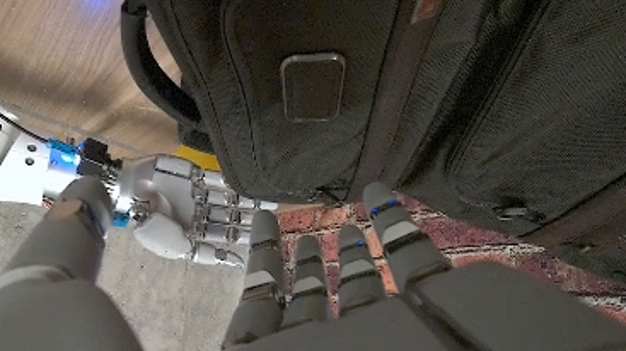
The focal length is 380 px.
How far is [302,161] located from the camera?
0.284m

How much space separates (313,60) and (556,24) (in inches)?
4.19

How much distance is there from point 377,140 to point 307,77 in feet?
0.242

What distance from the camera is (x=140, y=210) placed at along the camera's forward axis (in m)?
0.397

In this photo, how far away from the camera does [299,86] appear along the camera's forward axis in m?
0.230

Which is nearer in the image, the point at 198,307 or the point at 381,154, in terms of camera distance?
the point at 381,154

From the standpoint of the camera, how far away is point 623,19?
0.189 m

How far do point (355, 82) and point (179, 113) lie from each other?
0.132 meters

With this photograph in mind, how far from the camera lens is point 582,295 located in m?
0.571

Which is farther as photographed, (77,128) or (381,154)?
(77,128)

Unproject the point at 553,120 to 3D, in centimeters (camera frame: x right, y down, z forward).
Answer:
(12.2, -2.4, 23.3)

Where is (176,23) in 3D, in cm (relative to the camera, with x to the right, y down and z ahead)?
(-6.0, -6.0, 16.5)

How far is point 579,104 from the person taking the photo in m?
0.222

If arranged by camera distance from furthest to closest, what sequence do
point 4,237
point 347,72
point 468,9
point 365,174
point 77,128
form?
point 4,237 → point 77,128 → point 365,174 → point 347,72 → point 468,9

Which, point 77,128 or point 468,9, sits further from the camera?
point 77,128

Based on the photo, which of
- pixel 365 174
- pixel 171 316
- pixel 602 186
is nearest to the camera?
pixel 602 186

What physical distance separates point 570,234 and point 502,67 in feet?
0.462

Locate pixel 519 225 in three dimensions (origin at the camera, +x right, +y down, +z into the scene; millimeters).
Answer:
(151, 38, 322)

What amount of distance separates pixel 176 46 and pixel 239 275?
0.881 meters

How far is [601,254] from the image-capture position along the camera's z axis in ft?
1.020

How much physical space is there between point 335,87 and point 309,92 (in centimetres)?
1.5

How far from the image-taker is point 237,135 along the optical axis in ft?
0.880

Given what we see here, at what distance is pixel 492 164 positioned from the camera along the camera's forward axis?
0.272m
